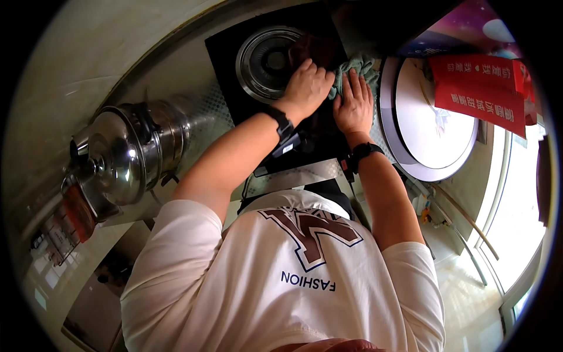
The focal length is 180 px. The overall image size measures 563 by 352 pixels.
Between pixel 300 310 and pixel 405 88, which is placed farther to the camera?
pixel 405 88

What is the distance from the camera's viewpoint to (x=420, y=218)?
0.74 meters

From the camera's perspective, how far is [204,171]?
24.2 centimetres

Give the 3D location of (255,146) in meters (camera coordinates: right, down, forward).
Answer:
(-0.035, -0.059, 0.289)

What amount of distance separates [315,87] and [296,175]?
1.022 ft

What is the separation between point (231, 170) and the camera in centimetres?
26.8

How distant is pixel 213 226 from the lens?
0.21m

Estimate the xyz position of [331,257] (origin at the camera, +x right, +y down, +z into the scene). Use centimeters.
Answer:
(6.6, 8.9, 19.5)

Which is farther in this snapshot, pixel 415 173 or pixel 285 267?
pixel 415 173

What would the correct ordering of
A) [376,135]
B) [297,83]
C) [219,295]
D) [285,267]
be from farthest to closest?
[376,135]
[297,83]
[285,267]
[219,295]

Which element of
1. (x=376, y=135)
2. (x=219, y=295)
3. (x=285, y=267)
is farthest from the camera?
(x=376, y=135)

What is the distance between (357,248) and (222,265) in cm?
16.3

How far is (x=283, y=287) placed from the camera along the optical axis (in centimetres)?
16.6

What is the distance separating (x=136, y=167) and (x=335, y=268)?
40.4 centimetres

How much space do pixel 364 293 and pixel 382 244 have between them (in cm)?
10.6

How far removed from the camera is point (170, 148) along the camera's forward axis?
0.41 m

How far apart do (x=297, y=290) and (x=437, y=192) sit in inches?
34.83

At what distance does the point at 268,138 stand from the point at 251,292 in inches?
9.27

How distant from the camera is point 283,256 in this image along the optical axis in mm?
189

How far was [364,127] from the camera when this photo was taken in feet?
1.20

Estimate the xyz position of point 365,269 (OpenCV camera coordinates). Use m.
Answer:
(0.104, 0.101, 0.174)

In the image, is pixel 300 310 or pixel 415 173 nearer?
pixel 300 310

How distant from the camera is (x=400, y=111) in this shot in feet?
1.15
